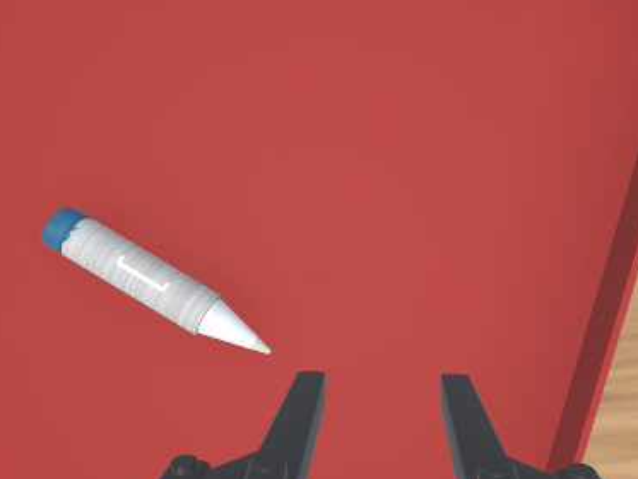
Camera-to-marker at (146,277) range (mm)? 212 mm.
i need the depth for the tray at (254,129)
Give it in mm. 215 mm.
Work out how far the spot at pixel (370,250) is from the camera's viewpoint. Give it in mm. 211 mm.
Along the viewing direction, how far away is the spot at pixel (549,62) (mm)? 193 mm.
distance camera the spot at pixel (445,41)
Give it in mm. 198 mm.
